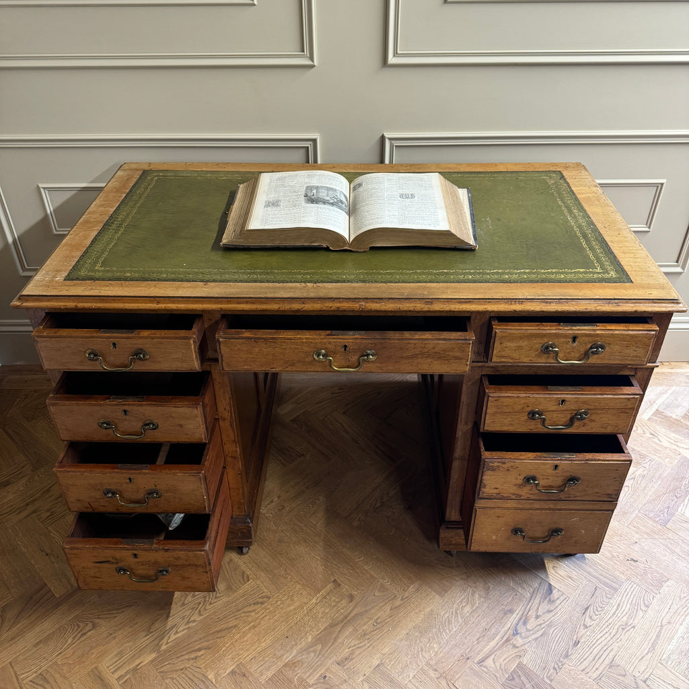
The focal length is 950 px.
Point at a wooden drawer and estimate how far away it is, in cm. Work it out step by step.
Position in the image: (346, 345)
Edge pixels: (218, 343), (472, 345)
Apparent size = √((472 − 218)² + (345 − 343)²) = 254 px
Real size ≈ 50.6 cm
Distance = focal length × real size ÷ apparent size = 950 × 50.6 ÷ 254 = 189.3 cm
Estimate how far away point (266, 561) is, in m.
2.281
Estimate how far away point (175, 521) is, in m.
2.166
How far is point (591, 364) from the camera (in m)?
1.926
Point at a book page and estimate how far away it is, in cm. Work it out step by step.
Position in the image: (302, 201)
Edge pixels: (254, 202), (348, 200)
Apparent size = √((348 − 254)² + (202 − 200)²) = 94 px
Real size ≈ 20.9 cm
Distance = focal length × real size ÷ apparent size = 950 × 20.9 ÷ 94 = 211.2 cm
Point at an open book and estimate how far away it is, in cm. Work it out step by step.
Position in the image: (350, 211)
Edge pixels: (231, 211), (472, 213)
Apparent size = √((472 − 231)² + (213 − 211)²) = 241 px
Real size ≈ 52.4 cm
Distance = focal length × real size ÷ apparent size = 950 × 52.4 ÷ 241 = 206.6 cm
